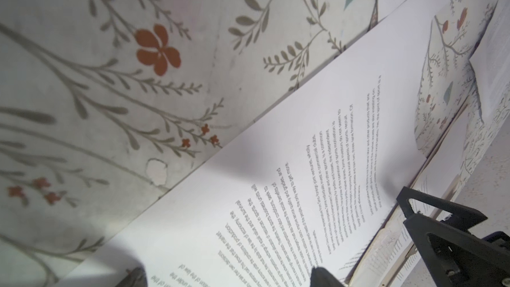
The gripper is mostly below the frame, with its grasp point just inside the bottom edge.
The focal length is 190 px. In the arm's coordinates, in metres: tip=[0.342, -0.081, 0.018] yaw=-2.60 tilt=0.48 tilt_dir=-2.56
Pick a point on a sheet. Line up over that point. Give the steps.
Sheet: pixel (286, 204)
Where the gripper would land: (214, 249)
Error right in the image: about 0.053 m
Error up in the image: about 0.011 m
Image right, in the arm's axes = (cos(yaw), sin(yaw)) = (cos(-2.60), sin(-2.60)) = (-0.857, -0.516)
Image up, in the arm's axes = (-sin(yaw), cos(yaw)) = (0.516, -0.857)
Move = error right * image right + error up * image up = 0.053 * (-0.857, -0.516) + 0.011 * (0.516, -0.857) = (-0.040, -0.037) m
Goal = tip + move = (0.342, -0.081) + (-0.040, -0.037) = (0.302, -0.118) m
Length of the move = sqrt((-0.040)^2 + (-0.037)^2) = 0.054 m
Lined up before moving (within 0.02 m)? 0.054 >= 0.02, so no
